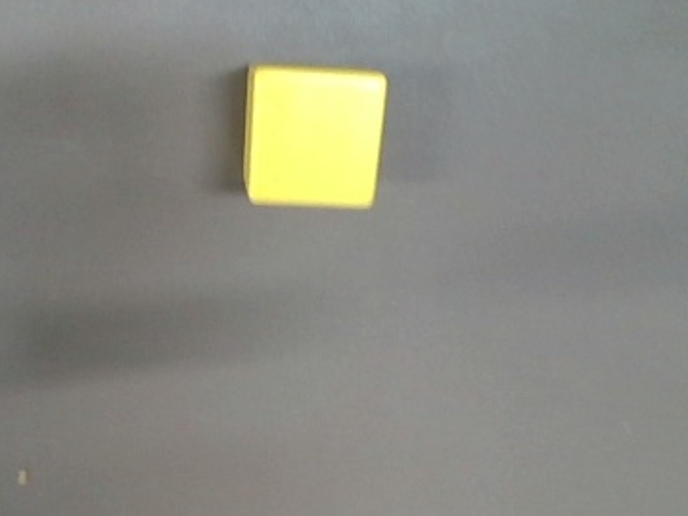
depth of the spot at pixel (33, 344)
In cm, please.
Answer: Roughly 33 centimetres.
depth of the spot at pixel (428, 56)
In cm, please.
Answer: Roughly 32 centimetres.
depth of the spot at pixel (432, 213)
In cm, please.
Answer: Roughly 34 centimetres.
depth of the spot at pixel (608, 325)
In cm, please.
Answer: Roughly 37 centimetres.
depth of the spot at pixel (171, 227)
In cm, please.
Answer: Roughly 33 centimetres.
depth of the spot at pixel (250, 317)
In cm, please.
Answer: Roughly 34 centimetres.
